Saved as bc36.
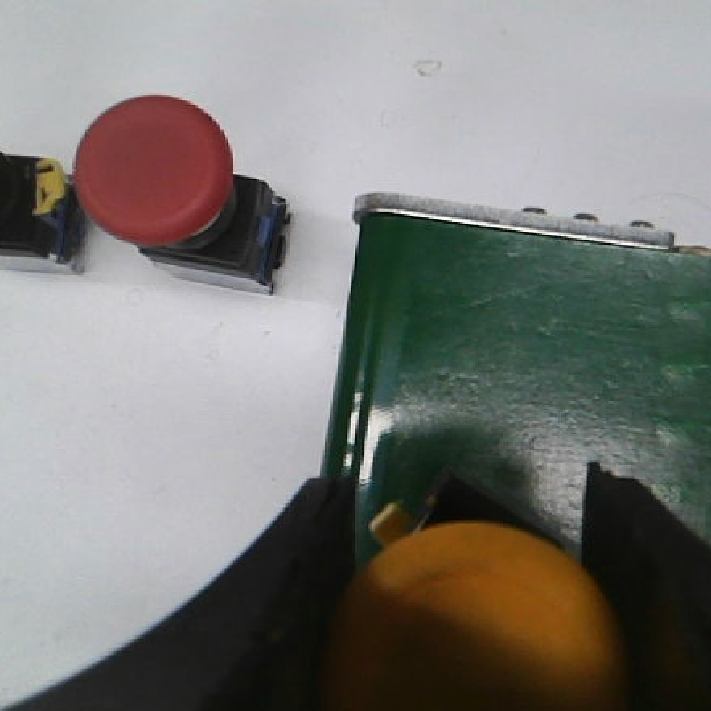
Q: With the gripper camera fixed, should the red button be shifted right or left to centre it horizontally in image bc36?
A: right
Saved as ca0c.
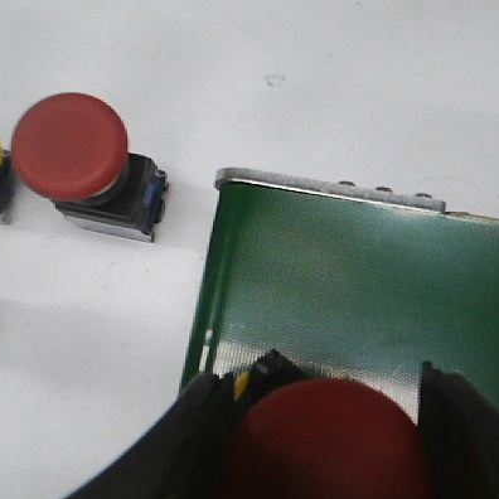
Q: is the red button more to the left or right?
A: left
